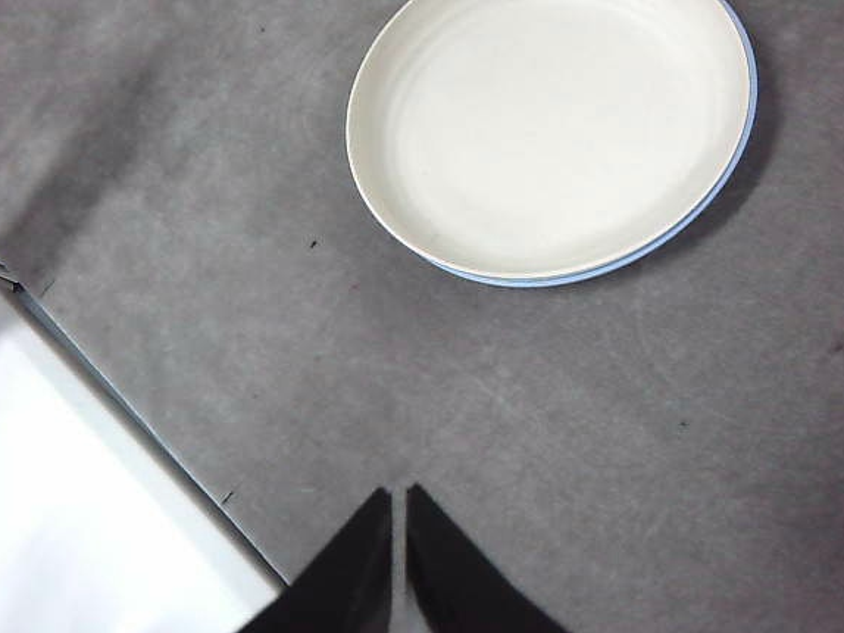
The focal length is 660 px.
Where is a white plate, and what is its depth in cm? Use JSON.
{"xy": [538, 139], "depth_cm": 36.8}
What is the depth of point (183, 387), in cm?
40.7
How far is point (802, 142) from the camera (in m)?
0.323
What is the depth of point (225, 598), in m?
0.352
